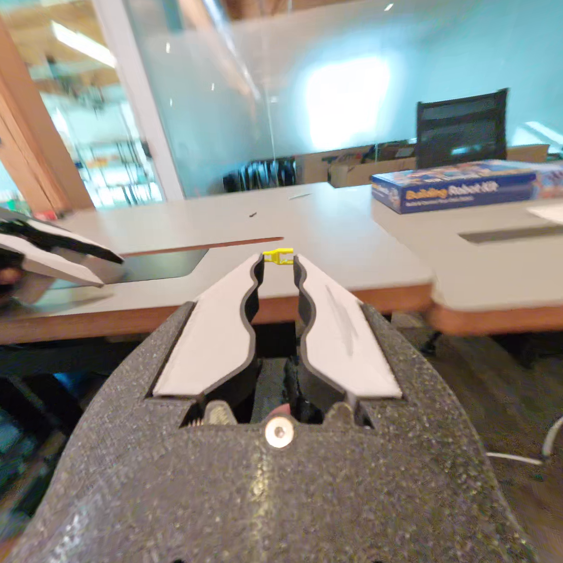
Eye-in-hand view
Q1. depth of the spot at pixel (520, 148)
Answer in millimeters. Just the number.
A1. 2244

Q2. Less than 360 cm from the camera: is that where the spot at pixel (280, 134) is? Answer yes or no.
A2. Yes.

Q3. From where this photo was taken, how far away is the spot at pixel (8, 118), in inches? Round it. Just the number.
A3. 35

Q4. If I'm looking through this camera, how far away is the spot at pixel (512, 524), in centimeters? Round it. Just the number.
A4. 4

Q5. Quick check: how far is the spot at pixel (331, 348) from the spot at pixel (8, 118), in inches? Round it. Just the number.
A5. 58

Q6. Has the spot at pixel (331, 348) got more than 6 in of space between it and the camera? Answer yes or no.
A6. No.

